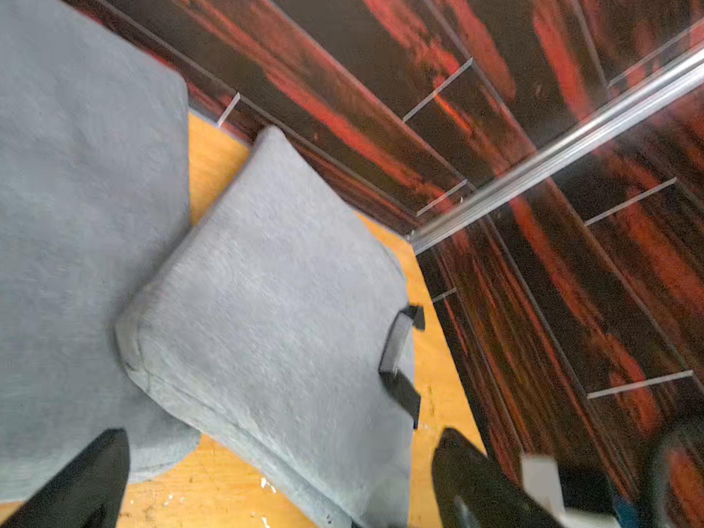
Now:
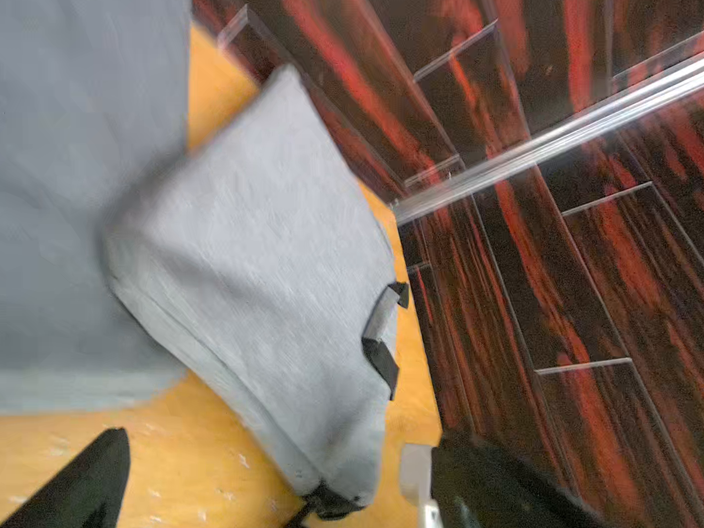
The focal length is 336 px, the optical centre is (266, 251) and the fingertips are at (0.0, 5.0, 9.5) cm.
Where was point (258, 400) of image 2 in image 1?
[274, 453]
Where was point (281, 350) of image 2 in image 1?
[292, 400]
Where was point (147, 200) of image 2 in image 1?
[146, 288]
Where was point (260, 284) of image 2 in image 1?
[263, 341]
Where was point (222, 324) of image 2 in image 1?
[228, 388]
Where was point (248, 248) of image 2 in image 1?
[247, 309]
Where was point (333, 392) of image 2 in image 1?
[352, 431]
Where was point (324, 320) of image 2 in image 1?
[335, 361]
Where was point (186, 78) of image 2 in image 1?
[186, 164]
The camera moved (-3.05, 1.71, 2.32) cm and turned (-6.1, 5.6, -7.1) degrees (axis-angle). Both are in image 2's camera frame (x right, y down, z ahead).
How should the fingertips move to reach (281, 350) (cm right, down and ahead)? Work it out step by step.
In image 1: (292, 400)
Lens distortion: small
Corrected for the turn = (292, 400) rotated by (6.1, -5.6, 7.1) degrees = (243, 359)
Disparity in x = 243 - 281 = -38 px
Pixels from centre = 243 - 266 = -23 px
Depth = (focal length * move right - pixels from centre * move ahead) / disparity = (336 * (-3.05) - (-23) * 2.32) / (-38) = (-1024.8 - (-53.36)) / (-38) = -971.44 / (-38) = 25.6 cm
Right of the camera: about 1.1 cm
Down from the camera: about 7.1 cm
From the fingertips = (right, down, depth) - fingertips = (1.1, 7.1, 25.6) - (0.0, 5.0, 9.5) = (1.1, 2.1, 16.1) cm
Between the fingers? no
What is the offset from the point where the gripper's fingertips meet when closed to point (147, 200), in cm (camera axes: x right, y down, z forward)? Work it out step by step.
In image 1: (146, 288)
Lens distortion: small, but non-square pixels can throw off triangulation
Estimated depth: about 19.3 cm
Right of the camera: about -6.9 cm
Down from the camera: about -2.7 cm
From the fingertips = (right, down, depth) - fingertips = (-6.9, -2.7, 19.3) - (0.0, 5.0, 9.5) = (-6.9, -7.7, 9.8) cm
Between the fingers? no
